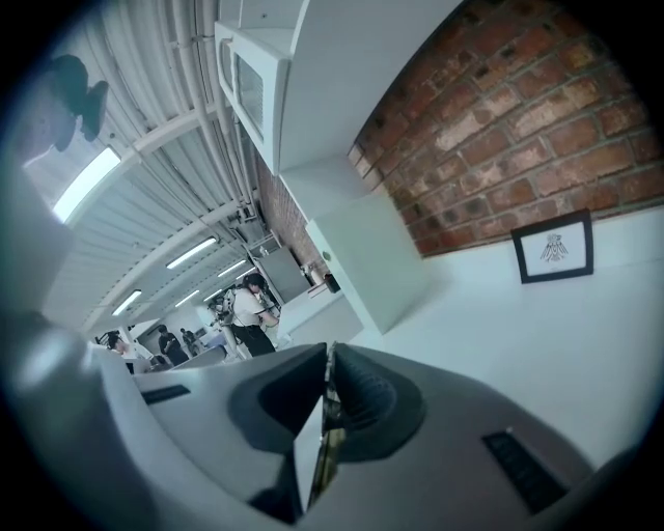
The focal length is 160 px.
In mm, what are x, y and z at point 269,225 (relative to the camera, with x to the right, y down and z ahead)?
(-1417, -899, 3182)

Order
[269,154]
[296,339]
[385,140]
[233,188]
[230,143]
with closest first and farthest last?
1. [269,154]
2. [385,140]
3. [296,339]
4. [230,143]
5. [233,188]

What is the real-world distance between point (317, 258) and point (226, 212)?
2.39m

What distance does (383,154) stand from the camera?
0.42m

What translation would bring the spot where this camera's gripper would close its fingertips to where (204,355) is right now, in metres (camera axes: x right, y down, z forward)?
(-0.182, 0.076, 0.064)

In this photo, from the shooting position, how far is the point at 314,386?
8.9cm

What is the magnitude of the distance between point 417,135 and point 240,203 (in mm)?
2814

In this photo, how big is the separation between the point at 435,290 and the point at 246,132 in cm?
212.7

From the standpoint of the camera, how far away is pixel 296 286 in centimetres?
240.3

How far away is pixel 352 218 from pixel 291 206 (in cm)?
127.8

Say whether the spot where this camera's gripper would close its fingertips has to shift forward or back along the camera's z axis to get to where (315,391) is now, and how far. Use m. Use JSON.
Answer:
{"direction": "back", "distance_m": 0.019}

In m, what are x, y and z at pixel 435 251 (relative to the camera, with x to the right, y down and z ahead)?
(0.335, -0.052, 0.467)

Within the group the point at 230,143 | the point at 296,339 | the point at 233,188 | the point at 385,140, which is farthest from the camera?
the point at 233,188

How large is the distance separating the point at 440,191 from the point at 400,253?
205 millimetres

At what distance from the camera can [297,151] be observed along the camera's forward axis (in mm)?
341

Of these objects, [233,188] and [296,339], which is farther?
[233,188]

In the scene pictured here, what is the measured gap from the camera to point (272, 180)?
151.1cm

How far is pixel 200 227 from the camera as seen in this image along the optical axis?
2.44 metres

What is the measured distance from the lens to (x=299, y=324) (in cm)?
90.8

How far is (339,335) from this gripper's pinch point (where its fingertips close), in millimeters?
957

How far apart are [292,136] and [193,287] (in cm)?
519.8

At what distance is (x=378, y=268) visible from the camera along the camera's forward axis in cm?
36.7

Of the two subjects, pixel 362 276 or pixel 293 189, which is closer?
pixel 362 276

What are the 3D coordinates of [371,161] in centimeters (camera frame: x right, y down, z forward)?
(12.9, -36.6, 47.2)

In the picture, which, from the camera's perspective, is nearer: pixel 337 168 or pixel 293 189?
pixel 293 189

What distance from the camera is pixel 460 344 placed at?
206 millimetres

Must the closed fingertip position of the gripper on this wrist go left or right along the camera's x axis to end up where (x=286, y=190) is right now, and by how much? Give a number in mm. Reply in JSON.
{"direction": "left", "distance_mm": 427}
